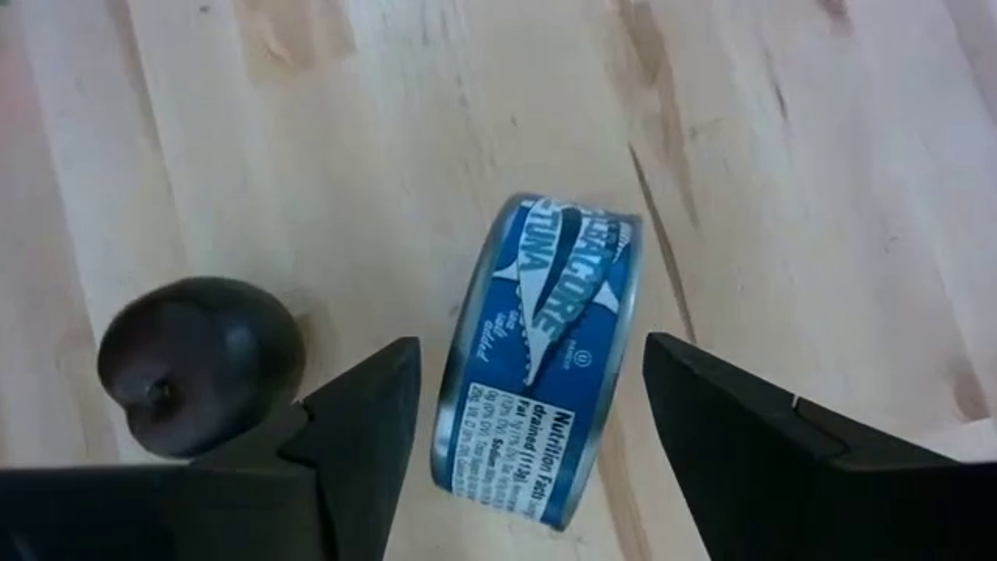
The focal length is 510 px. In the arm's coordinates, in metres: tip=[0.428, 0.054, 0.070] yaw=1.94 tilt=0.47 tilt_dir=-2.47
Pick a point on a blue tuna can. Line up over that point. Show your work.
Blue tuna can: at (541, 362)
Where the gripper would land: (545, 362)
Gap right in the picture ~ 0.000 m
Gap up in the picture ~ 0.001 m
Picture right, in the arm's axes = (cos(yaw), sin(yaw)) = (cos(1.94), sin(1.94)) = (-0.361, 0.933)
Picture up, in the arm's axes = (-sin(yaw), cos(yaw)) = (-0.933, -0.361)
Move = gap right * picture right + gap up * picture up = 0.000 * (-0.361, 0.933) + 0.001 * (-0.933, -0.361) = (-0.001, 0.000) m
Goal = tip + move = (0.428, 0.054) + (-0.001, 0.000) = (0.427, 0.054) m
Length of the move = sqrt((-0.001)**2 + 0.000**2) = 0.001 m
Lined up before the move (within 0.02 m)? 0.001 < 0.02, so yes
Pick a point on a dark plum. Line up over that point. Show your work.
Dark plum: at (200, 362)
Where the gripper would land: (545, 362)
Gap right in the picture ~ -0.101 m
Gap up in the picture ~ -0.003 m
Picture right, in the arm's axes = (cos(yaw), sin(yaw)) = (cos(1.94), sin(1.94)) = (-0.361, 0.933)
Picture up, in the arm's axes = (-sin(yaw), cos(yaw)) = (-0.933, -0.361)
Move = gap right * picture right + gap up * picture up = -0.101 * (-0.361, 0.933) + (-0.003) * (-0.933, -0.361) = (0.039, -0.093) m
Goal = tip + move = (0.428, 0.054) + (0.039, -0.093) = (0.467, -0.039) m
Length of the move = sqrt(0.039**2 + (-0.093)**2) = 0.101 m
Lined up before the move (within 0.02 m)? 0.101 >= 0.02, so no
